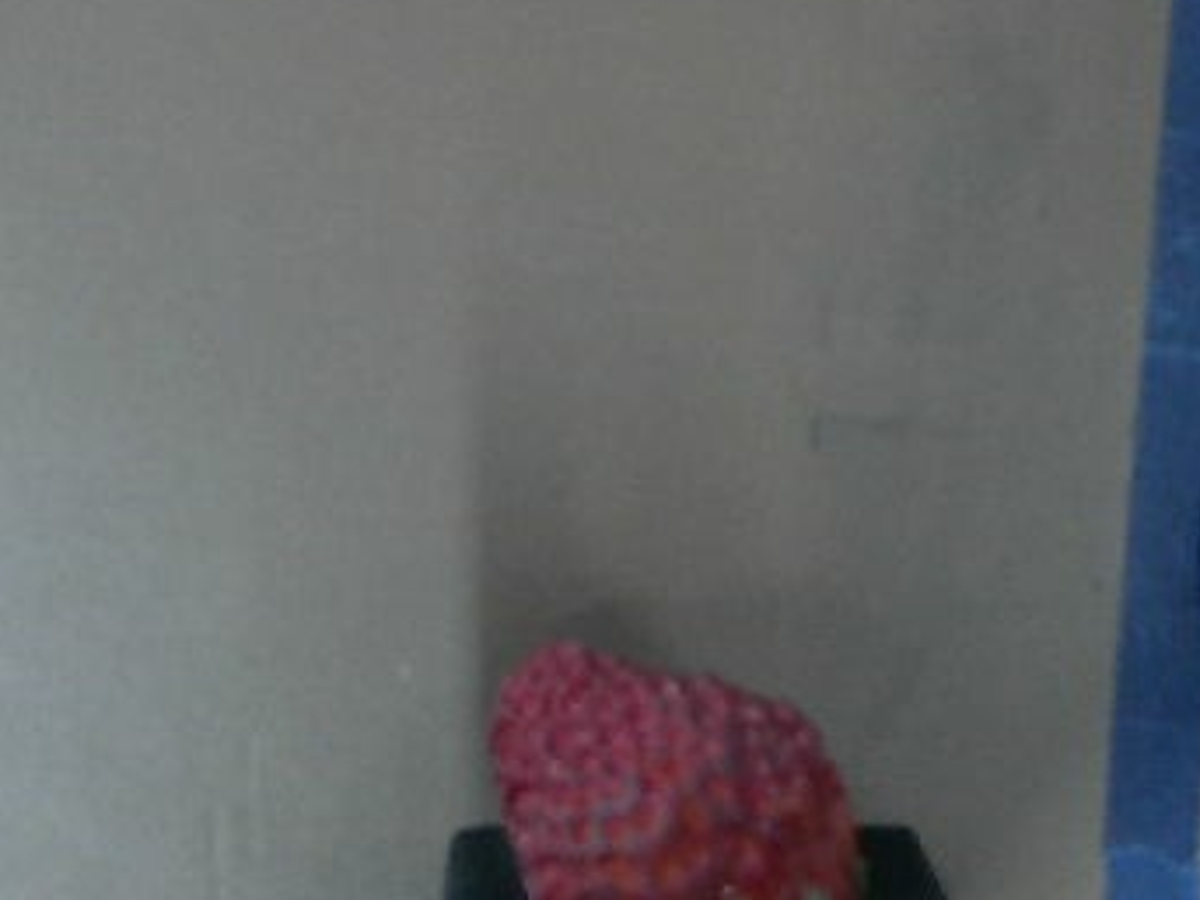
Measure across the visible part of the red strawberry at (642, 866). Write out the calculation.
Physical size ≈ 2.9 cm
Edge pixels: (529, 894), (852, 816)
Size in pixels = √((852 - 529)² + (894 - 816)²) = 332 px
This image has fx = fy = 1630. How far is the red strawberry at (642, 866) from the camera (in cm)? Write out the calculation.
Depth = focal length × physical size / size in pixels = 1630 × 2.9 / 332 = 14.2 cm
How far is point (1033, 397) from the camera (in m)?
0.16
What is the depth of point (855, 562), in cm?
16.0
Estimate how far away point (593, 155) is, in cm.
15.4
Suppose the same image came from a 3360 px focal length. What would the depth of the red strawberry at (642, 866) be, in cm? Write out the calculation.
Depth = focal length × physical size / size in pixels = 3360 × 2.9 / 332 = 29.3 cm
